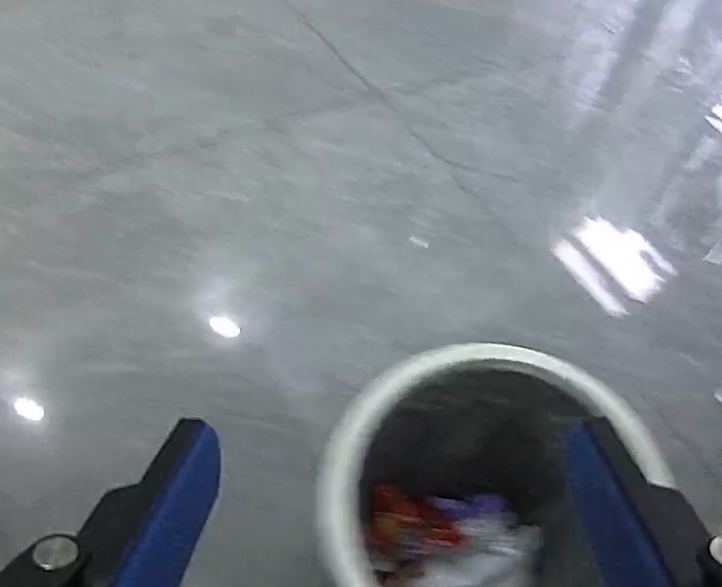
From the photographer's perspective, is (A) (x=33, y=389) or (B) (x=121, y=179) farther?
(B) (x=121, y=179)

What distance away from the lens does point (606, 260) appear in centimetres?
90.2

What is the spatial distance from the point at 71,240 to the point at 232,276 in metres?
0.22

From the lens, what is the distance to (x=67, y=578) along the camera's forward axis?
0.07 meters

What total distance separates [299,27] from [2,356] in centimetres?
81.8

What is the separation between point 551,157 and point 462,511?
716 millimetres

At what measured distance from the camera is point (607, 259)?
2.971 ft

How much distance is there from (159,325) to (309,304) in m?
0.18

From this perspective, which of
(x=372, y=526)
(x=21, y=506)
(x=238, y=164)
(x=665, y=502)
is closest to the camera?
(x=665, y=502)

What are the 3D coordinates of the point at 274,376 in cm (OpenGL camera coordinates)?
(-9.7, -9.3, -69.0)

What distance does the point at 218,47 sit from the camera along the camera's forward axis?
3.404 feet

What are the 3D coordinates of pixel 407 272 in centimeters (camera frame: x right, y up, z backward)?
(6.0, 2.8, -81.4)

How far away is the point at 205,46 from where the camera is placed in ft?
3.40

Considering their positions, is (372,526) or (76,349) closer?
(372,526)

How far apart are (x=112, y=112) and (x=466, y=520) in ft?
2.55

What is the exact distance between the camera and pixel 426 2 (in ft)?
4.24

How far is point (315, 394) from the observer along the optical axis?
0.69 m

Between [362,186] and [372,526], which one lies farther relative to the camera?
[362,186]

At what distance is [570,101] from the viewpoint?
1.16 meters

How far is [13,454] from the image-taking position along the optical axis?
0.57m

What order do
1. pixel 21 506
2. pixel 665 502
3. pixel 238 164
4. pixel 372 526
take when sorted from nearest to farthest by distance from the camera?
pixel 665 502 < pixel 372 526 < pixel 21 506 < pixel 238 164

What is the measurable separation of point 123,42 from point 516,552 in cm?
101.8

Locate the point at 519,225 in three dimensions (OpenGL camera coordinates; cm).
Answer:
(23.6, 10.1, -90.9)
